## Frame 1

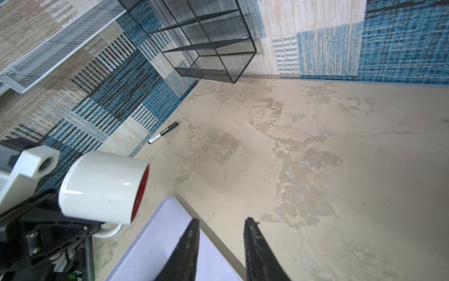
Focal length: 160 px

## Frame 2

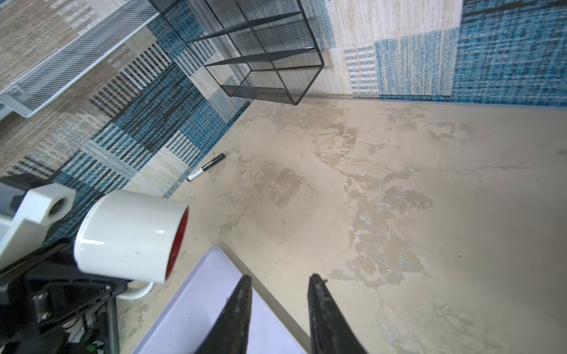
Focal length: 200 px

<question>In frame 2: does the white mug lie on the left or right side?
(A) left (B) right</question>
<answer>A</answer>
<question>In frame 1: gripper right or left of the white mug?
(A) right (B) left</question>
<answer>A</answer>
